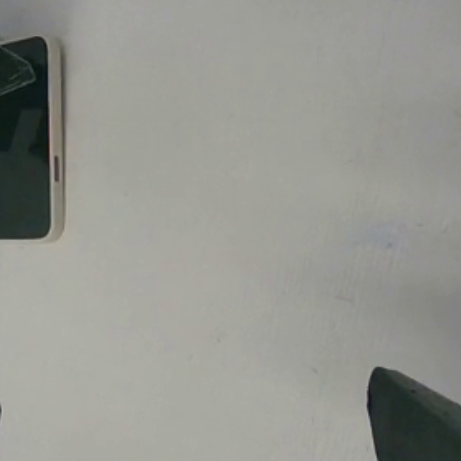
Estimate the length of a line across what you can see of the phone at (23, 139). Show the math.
Physical size: about 14.9 cm
Endpoints: (23, 40), (23, 240)
Size in pixels = 240 - 40 = 200 px
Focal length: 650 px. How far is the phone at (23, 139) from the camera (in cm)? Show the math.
Distance from the camera = focal length * physical size / size in pixels = 650 * 14.9 / 200 = 48.4 cm
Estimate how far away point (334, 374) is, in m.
0.35
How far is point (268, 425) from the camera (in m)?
0.37
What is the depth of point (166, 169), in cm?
41.5
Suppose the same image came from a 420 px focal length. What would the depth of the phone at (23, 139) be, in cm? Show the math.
Distance from the camera = focal length * physical size / size in pixels = 420 * 14.9 / 200 = 31.3 cm
